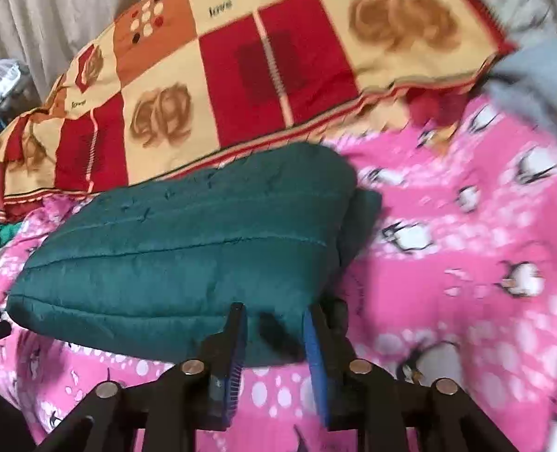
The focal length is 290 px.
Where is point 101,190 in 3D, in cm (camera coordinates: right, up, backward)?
(-45.8, 9.7, -64.2)

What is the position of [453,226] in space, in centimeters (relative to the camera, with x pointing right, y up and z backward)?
(17.8, 0.2, -25.3)

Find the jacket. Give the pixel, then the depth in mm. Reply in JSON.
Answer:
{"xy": [193, 254], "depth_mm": 174}

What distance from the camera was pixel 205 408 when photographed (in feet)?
0.21

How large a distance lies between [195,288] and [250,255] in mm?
38

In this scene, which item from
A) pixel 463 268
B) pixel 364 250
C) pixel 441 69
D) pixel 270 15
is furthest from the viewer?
pixel 270 15

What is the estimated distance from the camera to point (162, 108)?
567 millimetres

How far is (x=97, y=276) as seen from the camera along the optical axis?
0.20 meters

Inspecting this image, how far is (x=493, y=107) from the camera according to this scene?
28.0 cm

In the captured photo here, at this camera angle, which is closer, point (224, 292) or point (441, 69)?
point (224, 292)

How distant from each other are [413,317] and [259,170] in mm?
187

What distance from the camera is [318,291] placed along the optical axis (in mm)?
139

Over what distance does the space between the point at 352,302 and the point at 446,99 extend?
34.6 cm

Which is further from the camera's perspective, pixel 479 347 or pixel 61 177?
pixel 61 177

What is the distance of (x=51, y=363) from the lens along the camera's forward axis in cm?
24.6

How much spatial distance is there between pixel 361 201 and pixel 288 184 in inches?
2.75

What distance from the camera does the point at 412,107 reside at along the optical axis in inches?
15.47

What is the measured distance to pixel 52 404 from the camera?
20.2cm
